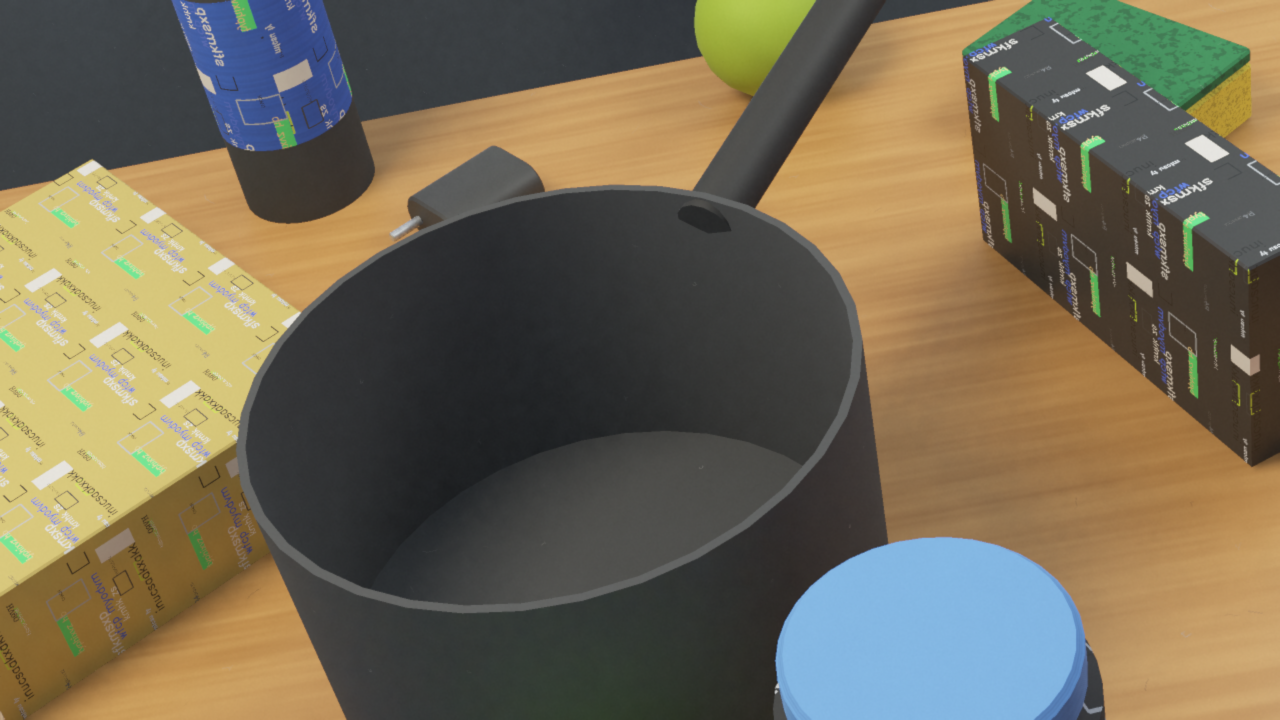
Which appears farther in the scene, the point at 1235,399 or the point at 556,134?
the point at 556,134

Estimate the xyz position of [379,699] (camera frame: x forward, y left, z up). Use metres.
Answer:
(0.702, 0.080, -0.104)

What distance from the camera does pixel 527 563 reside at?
0.82 meters

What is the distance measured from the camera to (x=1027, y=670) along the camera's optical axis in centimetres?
55.3

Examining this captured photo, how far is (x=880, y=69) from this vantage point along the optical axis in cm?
102.0

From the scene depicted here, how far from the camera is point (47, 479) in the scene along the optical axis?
0.82 m

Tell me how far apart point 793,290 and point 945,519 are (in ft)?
0.34

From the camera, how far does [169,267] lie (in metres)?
0.91

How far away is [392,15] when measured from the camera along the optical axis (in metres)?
2.83

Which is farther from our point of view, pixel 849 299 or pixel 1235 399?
pixel 1235 399

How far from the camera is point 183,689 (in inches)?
31.79

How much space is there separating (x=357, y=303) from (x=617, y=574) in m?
0.13

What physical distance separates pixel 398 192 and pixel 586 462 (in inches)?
8.57

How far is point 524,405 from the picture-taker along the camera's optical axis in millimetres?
846

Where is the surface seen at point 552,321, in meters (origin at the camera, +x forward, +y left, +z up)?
(0.827, 0.032, 0.014)

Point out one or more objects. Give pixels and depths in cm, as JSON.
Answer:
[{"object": "box", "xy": [1134, 224], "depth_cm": 79.2}]

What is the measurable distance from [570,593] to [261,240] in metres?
0.28

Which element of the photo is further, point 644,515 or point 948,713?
point 644,515
